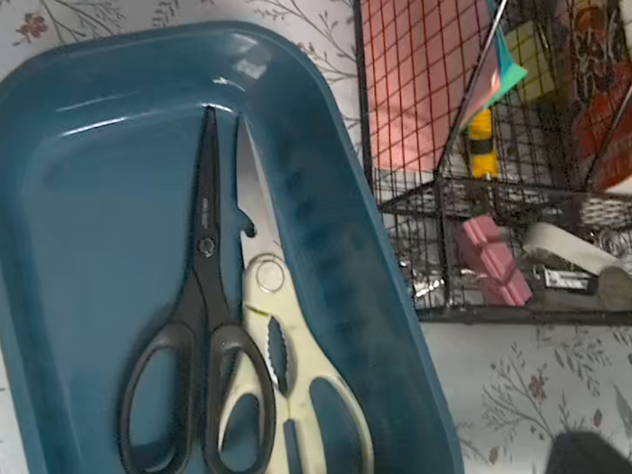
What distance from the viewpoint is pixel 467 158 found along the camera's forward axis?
39.5 cm

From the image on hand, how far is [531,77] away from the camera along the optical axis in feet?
1.378

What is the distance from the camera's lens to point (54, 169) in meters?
0.280

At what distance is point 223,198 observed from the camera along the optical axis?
31.5 cm

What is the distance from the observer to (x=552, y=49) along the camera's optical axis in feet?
1.268

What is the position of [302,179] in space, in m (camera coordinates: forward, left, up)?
(0.317, 0.008, 0.031)

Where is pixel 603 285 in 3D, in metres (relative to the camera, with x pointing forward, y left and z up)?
(0.377, -0.169, -0.023)

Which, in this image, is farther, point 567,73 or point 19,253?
point 567,73

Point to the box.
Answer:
[9,170]

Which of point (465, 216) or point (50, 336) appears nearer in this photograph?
point (50, 336)

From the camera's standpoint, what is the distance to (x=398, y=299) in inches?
11.16

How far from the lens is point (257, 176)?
0.320 m

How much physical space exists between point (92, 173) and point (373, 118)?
0.168 metres

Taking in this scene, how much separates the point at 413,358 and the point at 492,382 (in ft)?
0.358

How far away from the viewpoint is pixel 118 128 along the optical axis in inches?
11.70

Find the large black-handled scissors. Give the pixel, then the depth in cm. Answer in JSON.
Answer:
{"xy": [198, 299], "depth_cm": 29.6}

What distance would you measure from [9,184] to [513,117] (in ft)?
1.085

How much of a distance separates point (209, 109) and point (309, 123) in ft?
0.200

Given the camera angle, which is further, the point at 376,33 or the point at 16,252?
the point at 376,33
